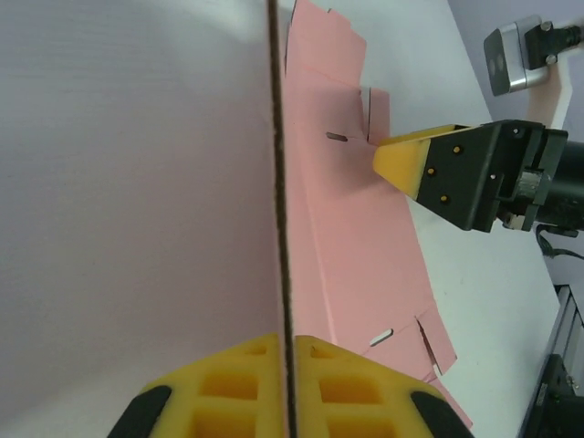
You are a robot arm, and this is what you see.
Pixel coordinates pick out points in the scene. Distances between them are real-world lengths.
The point at (473, 100) and the point at (543, 211) sit about 38.9 centimeters from each other.
Comparing the point at (354, 40) with the point at (183, 286), the object at greater depth is the point at (354, 40).
Taking depth into account, the point at (205, 290) and the point at (354, 40) are 27.3 centimeters apart.
A straight line from the point at (376, 84) to the point at (232, 145) would be 19.9 centimeters long.
